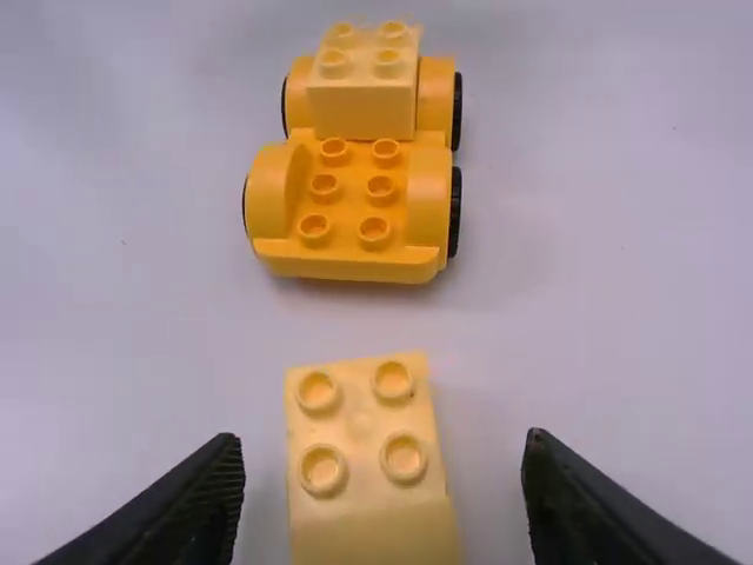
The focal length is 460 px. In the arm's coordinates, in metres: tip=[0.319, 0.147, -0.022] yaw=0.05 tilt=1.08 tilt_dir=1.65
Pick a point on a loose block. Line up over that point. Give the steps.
Loose block: at (365, 423)
Where the gripper would land: (381, 457)
Error right in the image ~ -0.003 m
Error up in the image ~ 0.006 m
Image right, in the arm's axes = (cos(yaw), sin(yaw)) = (cos(0.05), sin(0.05)) = (0.999, 0.050)
Image up, in the arm's axes = (-sin(yaw), cos(yaw)) = (-0.050, 0.999)
Move = error right * image right + error up * image up = -0.003 * (0.999, 0.050) + 0.006 * (-0.050, 0.999) = (-0.003, 0.006) m
Target = tip + move = (0.319, 0.147) + (-0.003, 0.006) = (0.316, 0.153) m
Length of the move = sqrt((-0.003)**2 + 0.006**2) = 0.007 m
Lined up to begin with (within 0.02 m)? 0.007 < 0.02, so yes
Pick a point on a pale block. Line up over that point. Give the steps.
Pale block: at (362, 99)
Where the gripper would land: (381, 457)
Error right in the image ~ -0.004 m
Error up in the image ~ 0.098 m
Image right, in the arm's axes = (cos(yaw), sin(yaw)) = (cos(0.05), sin(0.05)) = (0.999, 0.050)
Image up, in the arm's axes = (-sin(yaw), cos(yaw)) = (-0.050, 0.999)
Move = error right * image right + error up * image up = -0.004 * (0.999, 0.050) + 0.098 * (-0.050, 0.999) = (-0.009, 0.098) m
Target = tip + move = (0.319, 0.147) + (-0.009, 0.098) = (0.310, 0.245) m
Length of the move = sqrt((-0.009)**2 + 0.098**2) = 0.098 m
Lined up to begin with (within 0.02 m)? 0.098 >= 0.02, so no
